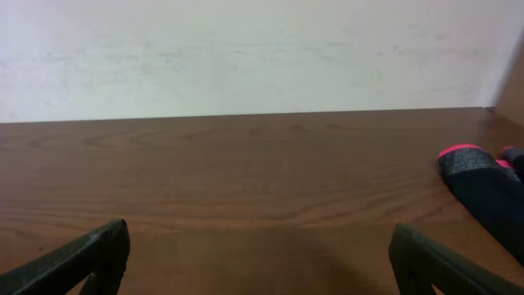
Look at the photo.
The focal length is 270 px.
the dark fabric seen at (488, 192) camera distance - 33 centimetres
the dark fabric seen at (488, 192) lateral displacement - 29 centimetres right
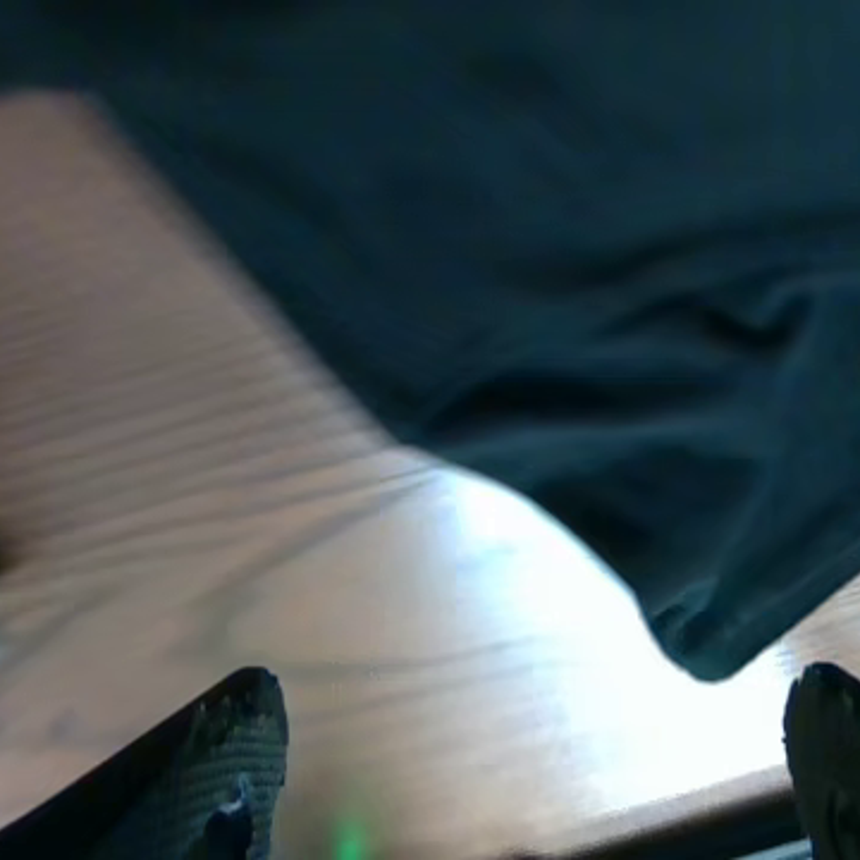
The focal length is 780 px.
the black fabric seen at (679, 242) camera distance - 20 centimetres
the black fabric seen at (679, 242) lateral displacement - 4 centimetres right
